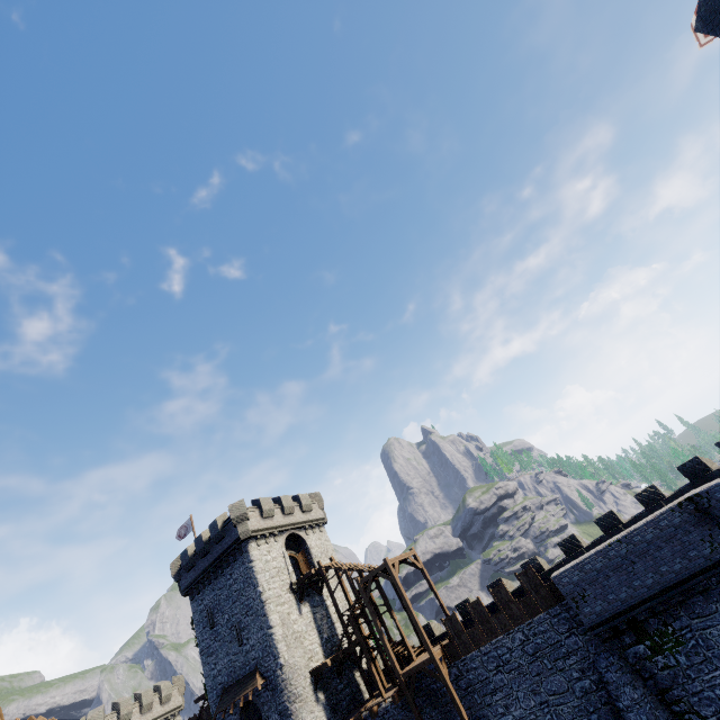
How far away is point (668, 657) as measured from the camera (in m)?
17.2

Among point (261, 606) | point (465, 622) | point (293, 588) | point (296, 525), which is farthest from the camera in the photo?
point (296, 525)

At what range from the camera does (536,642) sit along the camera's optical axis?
20.3 meters

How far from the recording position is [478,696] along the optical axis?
70.1 ft

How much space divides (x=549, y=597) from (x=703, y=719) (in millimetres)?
6852

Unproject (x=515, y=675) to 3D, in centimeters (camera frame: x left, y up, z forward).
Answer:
(-889, -1801, 2055)

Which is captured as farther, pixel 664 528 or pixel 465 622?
pixel 465 622

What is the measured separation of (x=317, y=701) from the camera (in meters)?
24.9

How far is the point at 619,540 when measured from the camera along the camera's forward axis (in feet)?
61.7

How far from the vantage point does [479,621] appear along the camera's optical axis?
873 inches

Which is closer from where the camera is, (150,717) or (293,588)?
(293,588)

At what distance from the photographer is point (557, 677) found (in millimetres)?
19453

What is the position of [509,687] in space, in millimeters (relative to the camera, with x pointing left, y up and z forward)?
(-8534, -18774, 20609)

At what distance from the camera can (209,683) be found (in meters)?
29.6

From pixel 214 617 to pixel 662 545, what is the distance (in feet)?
109

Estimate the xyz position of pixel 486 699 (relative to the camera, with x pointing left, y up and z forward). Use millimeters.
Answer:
(-7427, -19904, 21125)

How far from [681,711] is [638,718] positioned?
2014mm

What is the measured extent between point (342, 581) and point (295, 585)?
4069 millimetres

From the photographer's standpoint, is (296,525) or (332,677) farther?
(296,525)

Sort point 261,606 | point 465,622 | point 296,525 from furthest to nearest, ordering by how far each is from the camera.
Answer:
point 296,525 > point 261,606 > point 465,622

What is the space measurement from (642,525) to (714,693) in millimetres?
7004

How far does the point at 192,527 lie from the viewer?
123 feet

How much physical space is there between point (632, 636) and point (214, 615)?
3040 cm
